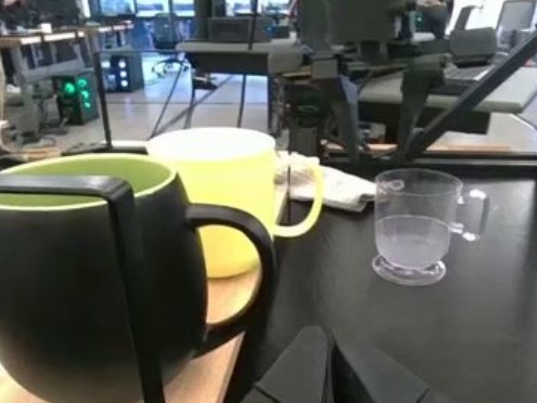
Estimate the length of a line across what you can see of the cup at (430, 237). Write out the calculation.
True size ≈ 10.4 cm
Opposite edges: (429, 282), (433, 171)
Apparent size = sqrt((433 - 429)^2 + (282 - 171)^2) = 111 px
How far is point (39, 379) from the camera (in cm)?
22.4
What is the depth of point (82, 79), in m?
4.629
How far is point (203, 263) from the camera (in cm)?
25.6
